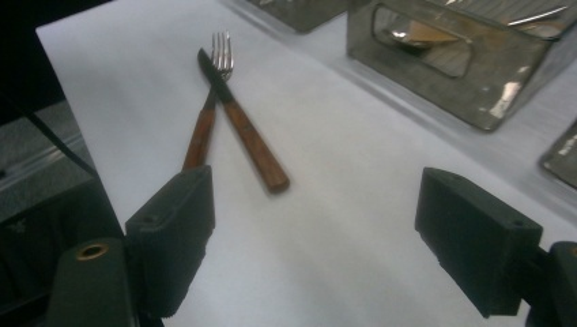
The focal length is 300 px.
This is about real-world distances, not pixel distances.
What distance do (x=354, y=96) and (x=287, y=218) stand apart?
12.7 cm

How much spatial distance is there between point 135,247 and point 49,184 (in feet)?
4.215

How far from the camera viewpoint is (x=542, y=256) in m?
0.064

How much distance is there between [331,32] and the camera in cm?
31.9

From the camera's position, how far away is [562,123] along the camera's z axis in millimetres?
216

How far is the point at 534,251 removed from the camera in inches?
2.57

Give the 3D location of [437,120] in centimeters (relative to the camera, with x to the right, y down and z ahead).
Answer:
(11.7, -3.4, 23.1)

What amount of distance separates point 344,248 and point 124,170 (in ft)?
0.595

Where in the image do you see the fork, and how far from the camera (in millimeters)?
[203,128], 240 millimeters

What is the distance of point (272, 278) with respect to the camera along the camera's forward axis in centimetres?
17.5

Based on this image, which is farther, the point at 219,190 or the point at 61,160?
the point at 61,160

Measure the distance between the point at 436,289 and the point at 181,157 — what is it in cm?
19.8

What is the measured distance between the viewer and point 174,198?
0.077m

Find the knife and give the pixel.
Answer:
(248, 139)

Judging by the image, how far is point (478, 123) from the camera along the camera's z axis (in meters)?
0.215

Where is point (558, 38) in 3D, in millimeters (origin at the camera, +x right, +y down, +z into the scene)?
(144, -67, 157)

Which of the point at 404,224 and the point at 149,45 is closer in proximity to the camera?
the point at 404,224

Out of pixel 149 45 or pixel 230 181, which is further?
pixel 149 45

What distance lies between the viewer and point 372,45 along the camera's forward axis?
255 mm
